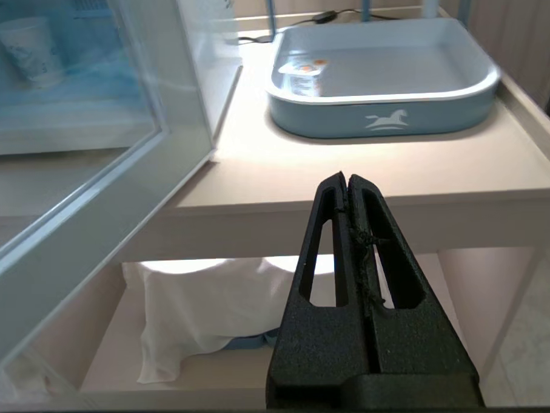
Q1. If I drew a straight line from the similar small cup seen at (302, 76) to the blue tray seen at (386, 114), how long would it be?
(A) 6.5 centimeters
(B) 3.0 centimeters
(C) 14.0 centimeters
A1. (C)

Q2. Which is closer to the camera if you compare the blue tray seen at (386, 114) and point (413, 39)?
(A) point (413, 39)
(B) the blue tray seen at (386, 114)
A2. (B)

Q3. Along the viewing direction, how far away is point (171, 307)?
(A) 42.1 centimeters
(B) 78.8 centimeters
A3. (B)

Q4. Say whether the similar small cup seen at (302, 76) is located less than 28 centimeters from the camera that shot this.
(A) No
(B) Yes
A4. (A)

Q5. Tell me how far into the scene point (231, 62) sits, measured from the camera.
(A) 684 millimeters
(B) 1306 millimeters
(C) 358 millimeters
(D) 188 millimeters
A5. (A)

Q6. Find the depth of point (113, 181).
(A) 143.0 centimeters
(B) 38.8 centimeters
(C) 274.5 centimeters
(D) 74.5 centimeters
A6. (B)

